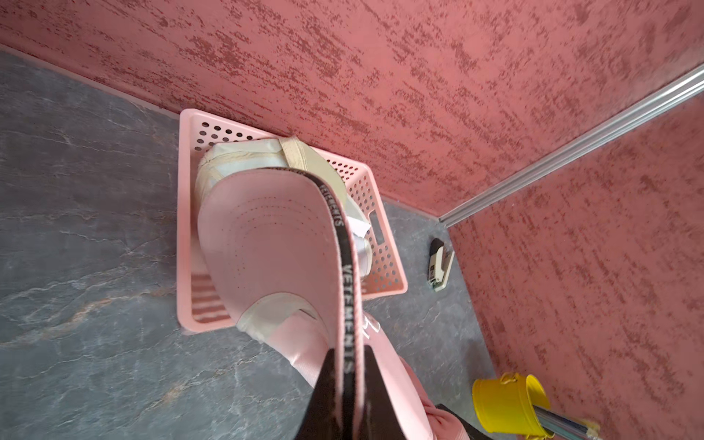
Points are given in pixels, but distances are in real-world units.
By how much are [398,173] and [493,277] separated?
1.383 ft

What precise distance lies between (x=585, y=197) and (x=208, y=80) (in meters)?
0.850

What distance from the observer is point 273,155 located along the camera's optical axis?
1.244 ft

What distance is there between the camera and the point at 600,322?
0.553 m

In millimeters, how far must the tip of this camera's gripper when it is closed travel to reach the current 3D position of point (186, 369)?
266

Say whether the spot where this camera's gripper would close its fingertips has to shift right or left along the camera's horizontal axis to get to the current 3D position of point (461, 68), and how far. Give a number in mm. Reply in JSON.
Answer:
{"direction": "right", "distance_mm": 189}

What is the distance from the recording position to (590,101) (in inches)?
20.71

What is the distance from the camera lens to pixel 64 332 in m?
0.224

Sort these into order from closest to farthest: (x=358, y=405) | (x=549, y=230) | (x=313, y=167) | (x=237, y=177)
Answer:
(x=358, y=405)
(x=237, y=177)
(x=313, y=167)
(x=549, y=230)

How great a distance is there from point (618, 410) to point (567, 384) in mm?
82

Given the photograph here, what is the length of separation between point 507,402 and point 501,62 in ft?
1.967

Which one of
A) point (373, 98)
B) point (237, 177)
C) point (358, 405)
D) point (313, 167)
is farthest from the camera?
point (373, 98)

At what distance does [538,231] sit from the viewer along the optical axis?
0.675 metres

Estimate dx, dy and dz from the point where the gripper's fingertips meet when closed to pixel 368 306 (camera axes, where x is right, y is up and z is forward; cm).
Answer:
(3.7, -10.7, 37.6)

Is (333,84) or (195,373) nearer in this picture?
(195,373)

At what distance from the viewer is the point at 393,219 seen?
657 millimetres

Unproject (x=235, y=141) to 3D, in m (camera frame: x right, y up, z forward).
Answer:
(-0.169, 0.108, 0.369)

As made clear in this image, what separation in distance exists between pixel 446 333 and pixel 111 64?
76.3 cm

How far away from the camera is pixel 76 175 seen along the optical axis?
279mm

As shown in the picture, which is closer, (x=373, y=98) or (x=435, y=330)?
(x=373, y=98)

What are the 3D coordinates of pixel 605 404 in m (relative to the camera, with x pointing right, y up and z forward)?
(0.545, -0.370, 0.524)

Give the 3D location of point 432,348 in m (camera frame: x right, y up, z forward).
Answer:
(0.178, -0.262, 0.532)

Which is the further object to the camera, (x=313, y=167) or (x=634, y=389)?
(x=634, y=389)

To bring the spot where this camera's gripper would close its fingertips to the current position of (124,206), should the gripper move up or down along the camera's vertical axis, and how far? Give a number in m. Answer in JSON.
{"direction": "up", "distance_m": 0.063}

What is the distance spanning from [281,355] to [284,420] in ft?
0.221

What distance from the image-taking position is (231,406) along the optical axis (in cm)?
27.8

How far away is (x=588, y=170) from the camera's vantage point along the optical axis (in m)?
0.620
